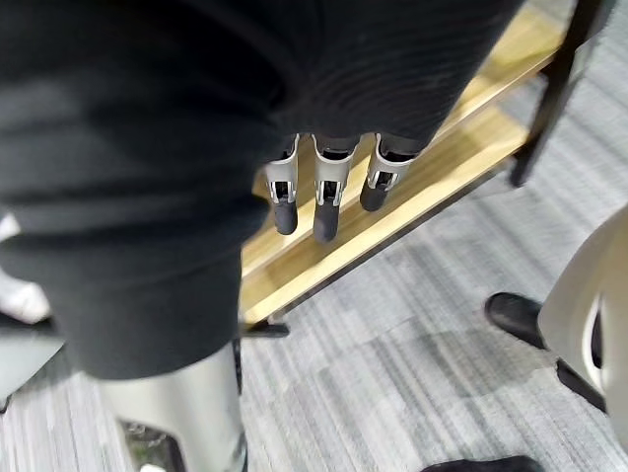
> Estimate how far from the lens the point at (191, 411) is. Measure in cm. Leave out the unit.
5.7
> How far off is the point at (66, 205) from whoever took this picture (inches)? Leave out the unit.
1.7
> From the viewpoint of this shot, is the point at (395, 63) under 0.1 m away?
yes
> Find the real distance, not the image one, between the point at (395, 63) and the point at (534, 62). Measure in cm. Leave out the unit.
37.0
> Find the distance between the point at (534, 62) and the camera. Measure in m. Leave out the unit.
0.321
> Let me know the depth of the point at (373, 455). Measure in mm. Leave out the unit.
526
